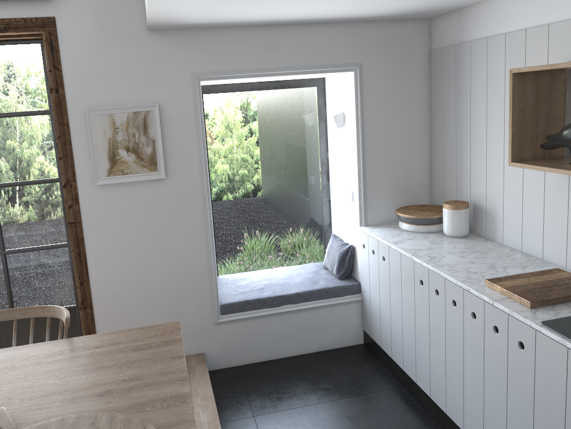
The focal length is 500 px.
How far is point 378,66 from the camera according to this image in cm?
340

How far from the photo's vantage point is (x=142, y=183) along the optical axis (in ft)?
10.3

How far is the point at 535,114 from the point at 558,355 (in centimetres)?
111

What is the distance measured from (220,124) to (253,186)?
0.55m

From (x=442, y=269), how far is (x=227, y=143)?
75.2 inches

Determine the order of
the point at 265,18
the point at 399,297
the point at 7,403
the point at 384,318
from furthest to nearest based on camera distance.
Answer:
1. the point at 384,318
2. the point at 399,297
3. the point at 265,18
4. the point at 7,403

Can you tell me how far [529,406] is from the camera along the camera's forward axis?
211 centimetres

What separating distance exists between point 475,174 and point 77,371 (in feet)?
8.21

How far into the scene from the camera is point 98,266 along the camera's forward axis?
3.17m

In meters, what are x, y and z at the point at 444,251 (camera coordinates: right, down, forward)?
(0.91, 0.21, 2.95)

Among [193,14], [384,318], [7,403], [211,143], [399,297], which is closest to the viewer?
[7,403]

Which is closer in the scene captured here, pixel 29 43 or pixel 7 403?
pixel 7 403

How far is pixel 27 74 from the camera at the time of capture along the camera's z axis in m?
2.96

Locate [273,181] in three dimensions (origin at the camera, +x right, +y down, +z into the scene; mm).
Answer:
(-101, -267, 3982)

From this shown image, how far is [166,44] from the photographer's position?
301 cm

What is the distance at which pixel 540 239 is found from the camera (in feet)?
8.93

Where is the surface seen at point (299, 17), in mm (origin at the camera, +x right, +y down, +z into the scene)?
(78, -1175, 2933)

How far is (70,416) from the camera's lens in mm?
1527

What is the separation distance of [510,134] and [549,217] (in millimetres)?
547

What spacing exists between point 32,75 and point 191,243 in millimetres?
1453

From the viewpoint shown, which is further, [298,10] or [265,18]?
[265,18]

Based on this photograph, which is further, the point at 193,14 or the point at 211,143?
the point at 211,143

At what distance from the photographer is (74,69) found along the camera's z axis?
9.50 ft
